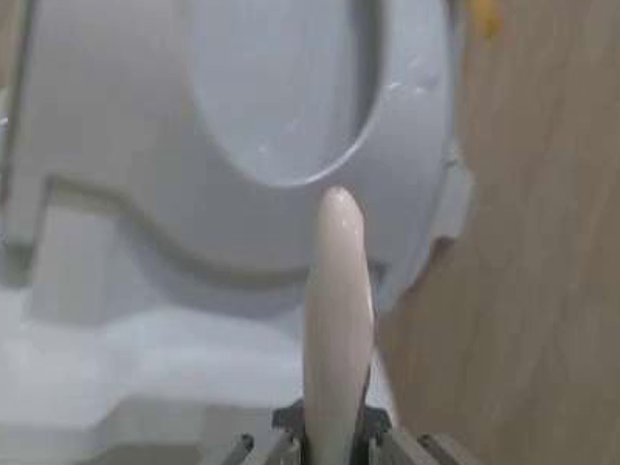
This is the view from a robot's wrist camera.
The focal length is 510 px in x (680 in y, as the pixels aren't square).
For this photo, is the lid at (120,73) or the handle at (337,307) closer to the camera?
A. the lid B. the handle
B
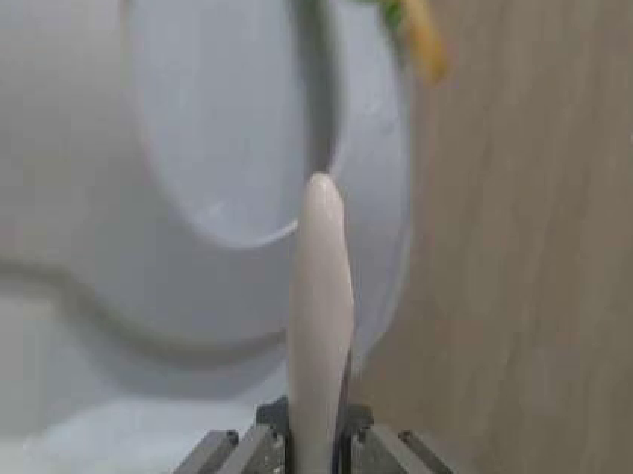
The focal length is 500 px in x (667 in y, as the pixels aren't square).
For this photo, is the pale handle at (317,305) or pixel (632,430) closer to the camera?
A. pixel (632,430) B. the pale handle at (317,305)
B
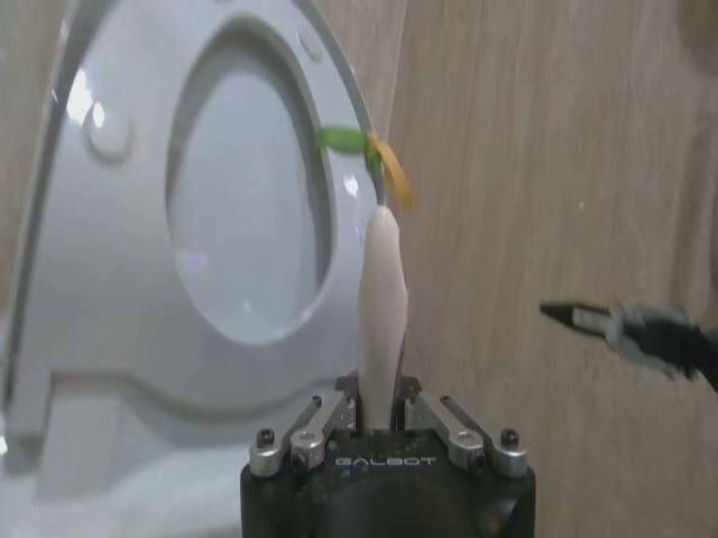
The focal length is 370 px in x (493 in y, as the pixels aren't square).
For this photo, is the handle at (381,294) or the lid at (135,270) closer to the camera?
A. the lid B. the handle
B
